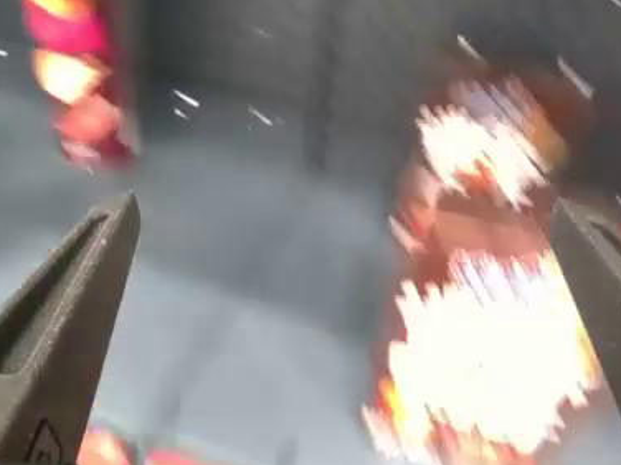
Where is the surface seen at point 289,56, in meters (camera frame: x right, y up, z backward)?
(-0.016, 0.134, -0.407)

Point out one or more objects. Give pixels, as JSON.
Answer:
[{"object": "brown cookie box", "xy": [486, 312]}]

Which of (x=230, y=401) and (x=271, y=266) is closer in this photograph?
(x=230, y=401)

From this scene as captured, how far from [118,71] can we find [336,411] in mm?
297

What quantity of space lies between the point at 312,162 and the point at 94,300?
373mm

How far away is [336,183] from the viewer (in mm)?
459

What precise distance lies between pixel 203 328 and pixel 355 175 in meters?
0.19

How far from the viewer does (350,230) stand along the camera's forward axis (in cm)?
42.6

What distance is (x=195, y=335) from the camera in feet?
1.09

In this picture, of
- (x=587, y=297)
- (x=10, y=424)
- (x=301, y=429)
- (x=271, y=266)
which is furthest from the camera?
(x=271, y=266)

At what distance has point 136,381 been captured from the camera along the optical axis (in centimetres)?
30.2

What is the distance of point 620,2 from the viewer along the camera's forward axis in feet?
1.06

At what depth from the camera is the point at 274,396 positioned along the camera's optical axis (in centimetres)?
30.4

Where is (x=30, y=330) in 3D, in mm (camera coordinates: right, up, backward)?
(-43, -15, -82)

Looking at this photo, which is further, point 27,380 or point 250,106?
point 250,106

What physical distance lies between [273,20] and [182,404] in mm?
274

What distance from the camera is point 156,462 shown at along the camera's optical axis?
0.27 m

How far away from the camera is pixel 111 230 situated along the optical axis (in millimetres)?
103
